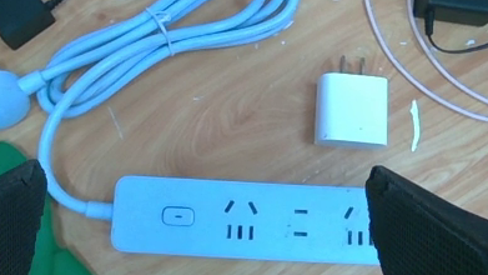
Side to side, the width of the plug at (352, 94) is about 1.7 in.
The depth of the plug at (352, 94) is 12.9 in.
Along the camera's viewing axis, the black adapter at (14, 8) is 13.2 in out.
